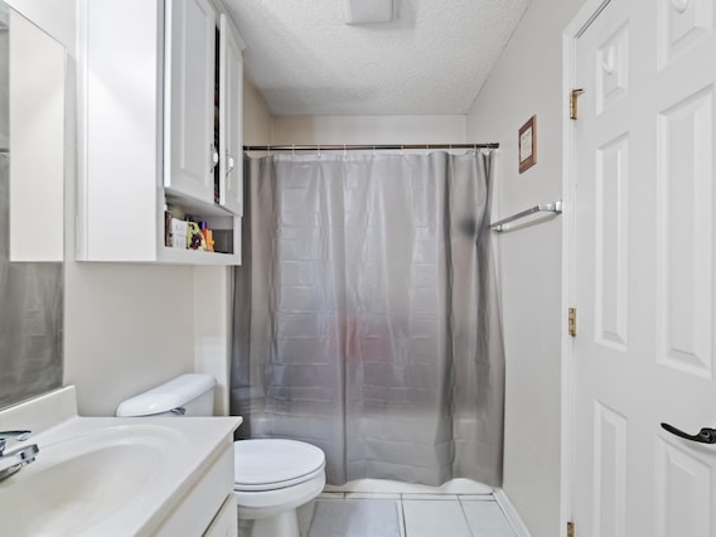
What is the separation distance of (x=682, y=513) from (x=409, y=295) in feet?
4.48

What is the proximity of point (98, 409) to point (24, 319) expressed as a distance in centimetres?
43

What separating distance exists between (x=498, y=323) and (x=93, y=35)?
6.62ft

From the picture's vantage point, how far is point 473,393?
2028mm

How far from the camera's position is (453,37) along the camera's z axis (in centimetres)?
180

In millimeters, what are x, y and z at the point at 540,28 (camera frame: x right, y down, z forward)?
(730, -960, 1476)

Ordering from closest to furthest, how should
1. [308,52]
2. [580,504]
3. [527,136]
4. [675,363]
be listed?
[675,363]
[580,504]
[527,136]
[308,52]

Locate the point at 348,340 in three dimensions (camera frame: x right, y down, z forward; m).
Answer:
(-0.05, 0.39, 2.06)

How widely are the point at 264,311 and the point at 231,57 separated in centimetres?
123

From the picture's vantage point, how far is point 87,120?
121 centimetres

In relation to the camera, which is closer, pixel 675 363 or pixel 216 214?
pixel 675 363

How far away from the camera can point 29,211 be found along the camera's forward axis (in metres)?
1.07

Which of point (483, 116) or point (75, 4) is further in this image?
point (483, 116)

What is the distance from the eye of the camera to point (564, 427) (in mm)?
1265

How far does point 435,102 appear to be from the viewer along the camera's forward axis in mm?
2515

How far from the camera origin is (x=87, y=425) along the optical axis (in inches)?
43.8

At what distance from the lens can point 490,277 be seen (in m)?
1.99

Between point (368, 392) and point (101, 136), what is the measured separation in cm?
162

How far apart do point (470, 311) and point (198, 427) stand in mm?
1435

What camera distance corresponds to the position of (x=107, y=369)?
1.35m

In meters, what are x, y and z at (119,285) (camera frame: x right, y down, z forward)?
(-0.86, 0.06, 1.40)

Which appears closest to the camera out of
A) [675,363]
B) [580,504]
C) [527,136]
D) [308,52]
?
[675,363]

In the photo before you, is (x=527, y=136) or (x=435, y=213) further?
(x=435, y=213)
